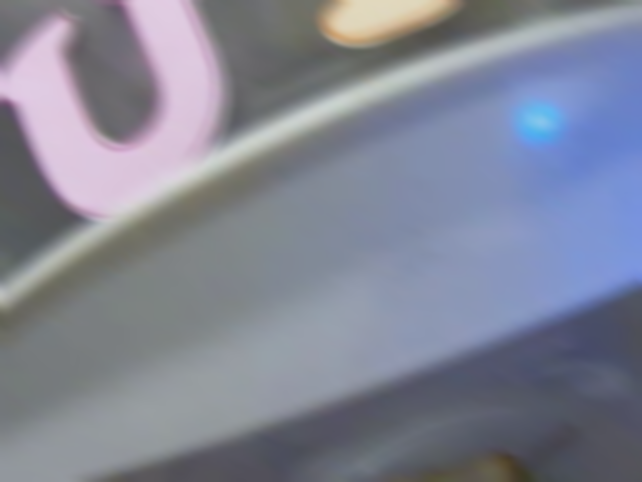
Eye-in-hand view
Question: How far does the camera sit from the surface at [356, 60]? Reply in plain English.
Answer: Estimated at 39.8 centimetres.

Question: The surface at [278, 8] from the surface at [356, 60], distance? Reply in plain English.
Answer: Best guess: 9.5 centimetres.

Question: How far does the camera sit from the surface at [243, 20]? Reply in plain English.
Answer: That's 40.5 centimetres.

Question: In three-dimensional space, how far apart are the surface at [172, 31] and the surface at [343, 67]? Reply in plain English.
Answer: Best guess: 17.8 centimetres.

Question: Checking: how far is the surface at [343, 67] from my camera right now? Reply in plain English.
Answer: Approximately 40.3 centimetres.

